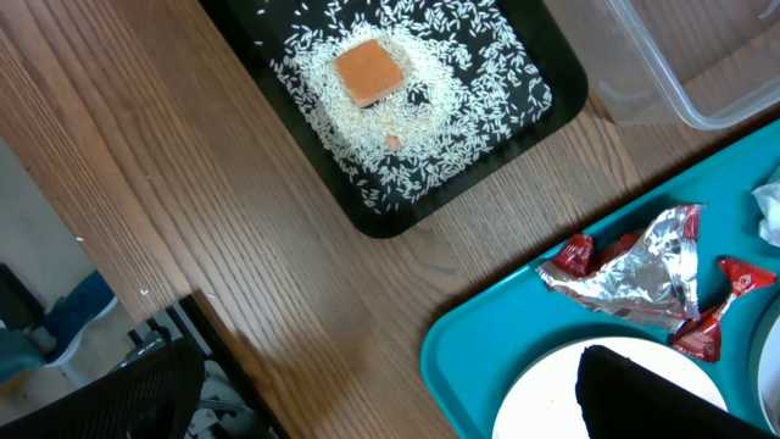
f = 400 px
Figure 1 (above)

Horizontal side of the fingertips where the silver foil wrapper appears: right
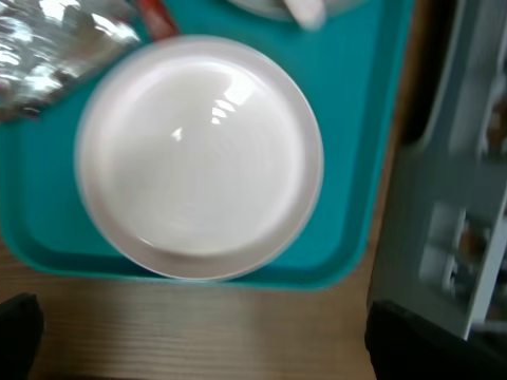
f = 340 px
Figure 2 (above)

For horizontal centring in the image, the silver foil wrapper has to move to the right.
